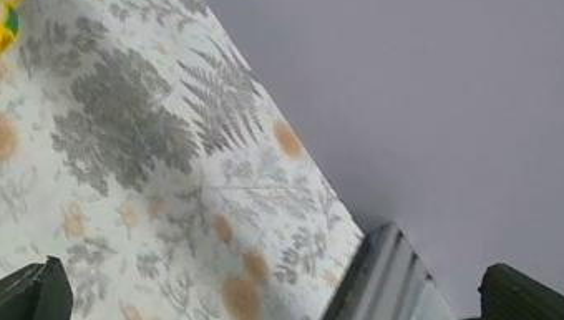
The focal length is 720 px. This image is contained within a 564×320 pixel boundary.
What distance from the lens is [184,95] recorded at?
1.881ft

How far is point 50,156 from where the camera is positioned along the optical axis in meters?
0.421

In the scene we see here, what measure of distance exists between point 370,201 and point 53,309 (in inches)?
26.39

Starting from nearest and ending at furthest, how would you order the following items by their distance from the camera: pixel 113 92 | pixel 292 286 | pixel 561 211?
pixel 113 92
pixel 292 286
pixel 561 211

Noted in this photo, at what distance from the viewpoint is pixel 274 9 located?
2.446ft

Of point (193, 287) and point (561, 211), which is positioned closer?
point (193, 287)

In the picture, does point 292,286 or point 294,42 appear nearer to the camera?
point 292,286

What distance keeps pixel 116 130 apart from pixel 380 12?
1.113 ft

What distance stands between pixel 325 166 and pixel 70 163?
1.311 feet

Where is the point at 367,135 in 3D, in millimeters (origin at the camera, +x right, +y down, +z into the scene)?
(91, -26, 767)

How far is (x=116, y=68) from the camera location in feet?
1.698

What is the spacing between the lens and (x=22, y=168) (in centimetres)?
40.0

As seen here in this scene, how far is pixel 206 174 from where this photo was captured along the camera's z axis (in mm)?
544

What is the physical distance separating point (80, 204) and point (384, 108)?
409 millimetres

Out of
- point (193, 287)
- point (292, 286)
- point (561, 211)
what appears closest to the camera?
point (193, 287)

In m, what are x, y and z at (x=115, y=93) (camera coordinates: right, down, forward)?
(-0.117, -0.046, 0.503)

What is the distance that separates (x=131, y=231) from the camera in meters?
0.446

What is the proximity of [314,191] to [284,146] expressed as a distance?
5.1cm

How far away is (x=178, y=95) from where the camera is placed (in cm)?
56.4

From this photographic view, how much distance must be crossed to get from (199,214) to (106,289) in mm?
120

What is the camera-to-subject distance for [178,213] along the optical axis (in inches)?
19.44

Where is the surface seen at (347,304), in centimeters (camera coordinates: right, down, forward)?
(5.7, 12.7, 62.2)
